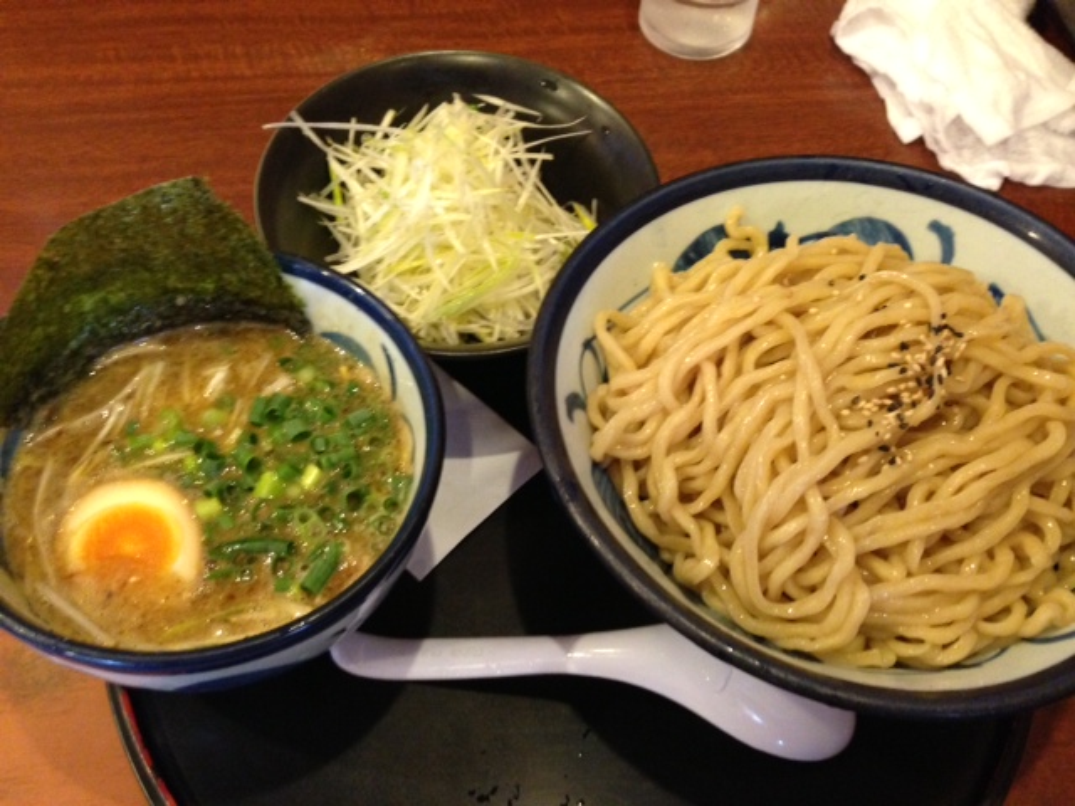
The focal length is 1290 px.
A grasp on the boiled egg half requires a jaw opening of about 4cm.
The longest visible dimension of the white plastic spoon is 16cm.
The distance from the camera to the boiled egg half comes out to 39cm.
